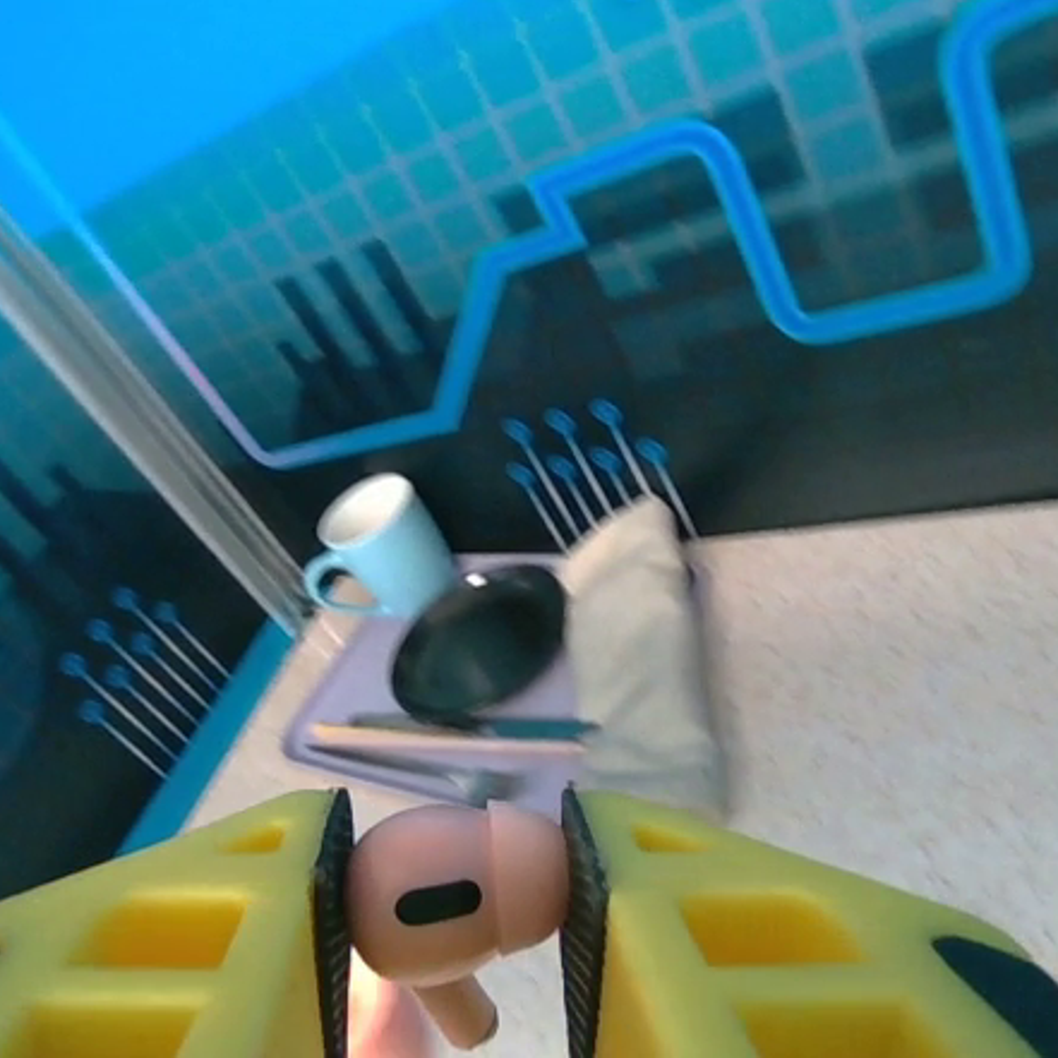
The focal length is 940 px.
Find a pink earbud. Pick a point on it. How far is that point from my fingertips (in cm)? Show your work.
Where the fingertips would meet: pixel (456, 840), depth ≈ 9.3 cm
Pink earbud: pixel (445, 896), depth ≈ 8.2 cm
Ahead = object depth - fingertip depth = 8.2 - 9.3 = -1.1 cm
Right of the fingertips ≈ -0.1 cm
Down from the fingertips ≈ 0.1 cm
Straight-line distance = √(ahead² + right² + down²) = √((-1.1)² + (-0.1)² + 0.1²) = 1.1 cm
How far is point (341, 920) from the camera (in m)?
0.086
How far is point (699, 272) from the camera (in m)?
0.552
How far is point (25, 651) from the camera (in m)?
0.750
